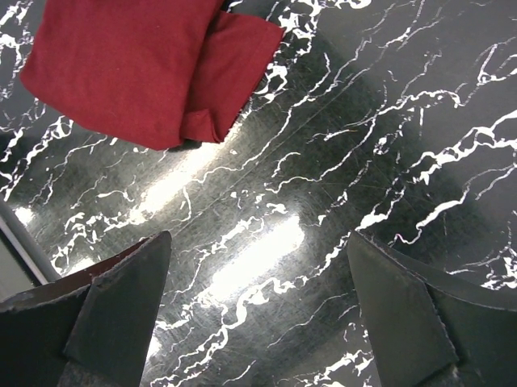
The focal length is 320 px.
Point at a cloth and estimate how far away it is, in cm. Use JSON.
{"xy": [153, 74], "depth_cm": 34.1}
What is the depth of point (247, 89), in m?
0.351
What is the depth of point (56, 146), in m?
0.410
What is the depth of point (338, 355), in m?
0.352
